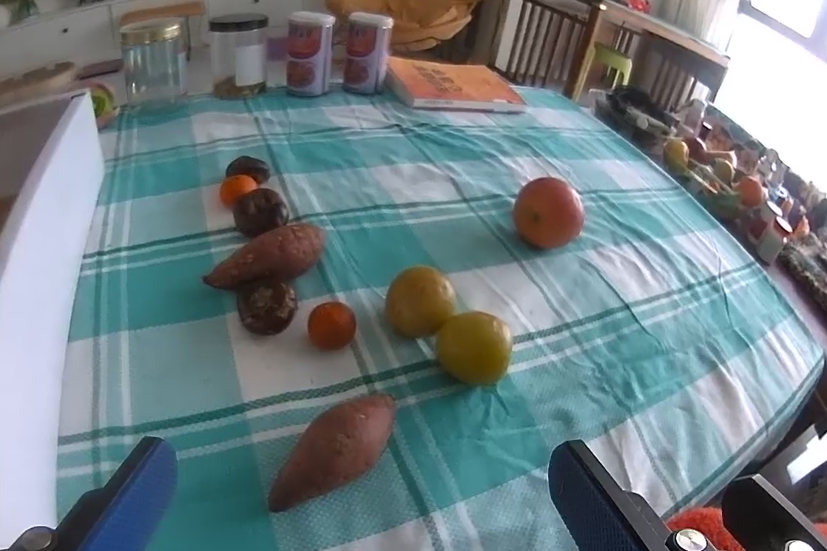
Keeping the large orange-red fruit seen at 548,208 where it is, which way must the reddish-brown sweet potato seen at 347,438 be moved to reach it, right or left?
Answer:
right
camera frame: the location of the reddish-brown sweet potato seen at 347,438 relative to the book seen at 424,84, as left/right, up/down, forward/back distances? Use meters.
Answer:
left: 0.105 m / down: 0.407 m / back: 0.396 m
To get to the book seen at 424,84, does the large orange-red fruit seen at 548,208 need to travel up or down in the frame?
Answer:
up
Is the reddish-brown sweet potato seen at 347,438 slimmer than 0.08 m?
Answer:
yes
Which is it for the large orange-red fruit seen at 548,208 to reach the reddish-brown sweet potato seen at 347,438: farther from the camera, or closer to it?
Answer:
closer
